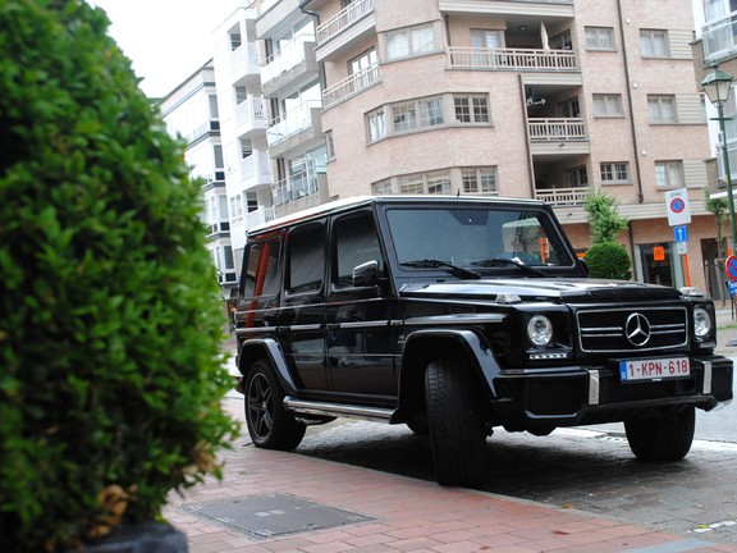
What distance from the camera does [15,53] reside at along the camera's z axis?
2.52m

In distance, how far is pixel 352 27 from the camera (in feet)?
135

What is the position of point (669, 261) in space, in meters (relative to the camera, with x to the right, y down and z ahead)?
(13.60, -0.66, 44.05)

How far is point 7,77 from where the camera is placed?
2.41 m

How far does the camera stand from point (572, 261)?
838 cm

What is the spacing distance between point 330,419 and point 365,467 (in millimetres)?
509

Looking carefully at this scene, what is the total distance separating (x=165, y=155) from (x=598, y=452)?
20.7ft

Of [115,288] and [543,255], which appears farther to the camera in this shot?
[543,255]

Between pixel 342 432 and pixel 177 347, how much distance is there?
28.0ft

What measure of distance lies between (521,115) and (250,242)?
31.7 m

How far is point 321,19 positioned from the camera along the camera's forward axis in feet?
150

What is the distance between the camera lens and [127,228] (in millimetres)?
2626

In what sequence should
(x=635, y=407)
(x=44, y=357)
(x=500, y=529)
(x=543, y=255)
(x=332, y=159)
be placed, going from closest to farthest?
(x=44, y=357)
(x=500, y=529)
(x=635, y=407)
(x=543, y=255)
(x=332, y=159)

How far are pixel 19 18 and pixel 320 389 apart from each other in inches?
245

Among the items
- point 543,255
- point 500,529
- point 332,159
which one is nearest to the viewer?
point 500,529

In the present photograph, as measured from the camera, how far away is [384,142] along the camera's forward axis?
39.2 m

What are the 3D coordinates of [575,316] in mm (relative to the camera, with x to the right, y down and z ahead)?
(1353, 264, 6388)

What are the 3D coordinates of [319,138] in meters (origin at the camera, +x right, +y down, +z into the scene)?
(-2.36, -6.59, 46.68)

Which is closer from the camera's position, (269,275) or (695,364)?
(695,364)

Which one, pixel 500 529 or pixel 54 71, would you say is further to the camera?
pixel 500 529

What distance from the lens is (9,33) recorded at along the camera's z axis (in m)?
2.51

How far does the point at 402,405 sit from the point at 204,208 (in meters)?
4.40

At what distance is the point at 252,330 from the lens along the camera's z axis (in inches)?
381
